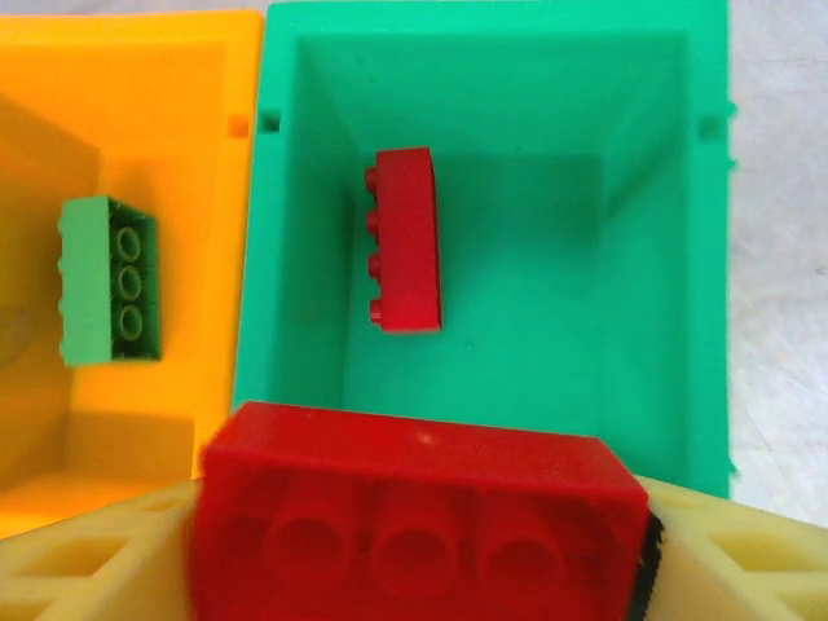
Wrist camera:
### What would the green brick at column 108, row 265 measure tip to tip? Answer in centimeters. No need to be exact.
6 cm

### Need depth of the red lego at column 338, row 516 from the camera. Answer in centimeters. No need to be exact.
7 cm

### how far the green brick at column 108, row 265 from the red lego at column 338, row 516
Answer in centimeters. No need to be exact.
16 cm

